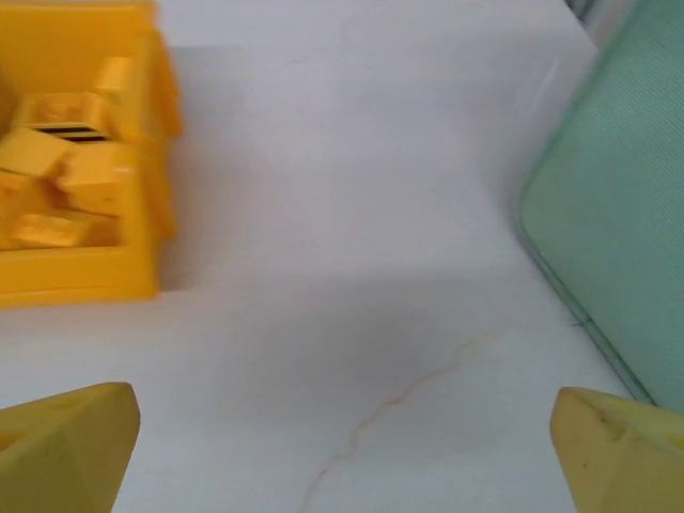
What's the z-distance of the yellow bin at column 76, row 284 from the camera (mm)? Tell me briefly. 199 millimetres.
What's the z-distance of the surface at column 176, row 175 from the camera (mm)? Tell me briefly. 284 millimetres.
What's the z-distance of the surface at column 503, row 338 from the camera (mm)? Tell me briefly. 234 millimetres.
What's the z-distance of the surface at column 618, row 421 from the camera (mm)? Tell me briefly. 74 millimetres.
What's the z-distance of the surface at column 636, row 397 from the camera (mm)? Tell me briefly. 219 millimetres.
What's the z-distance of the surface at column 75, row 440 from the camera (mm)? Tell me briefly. 74 millimetres.
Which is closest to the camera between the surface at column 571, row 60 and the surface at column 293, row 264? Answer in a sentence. It looks like the surface at column 293, row 264 is nearer.
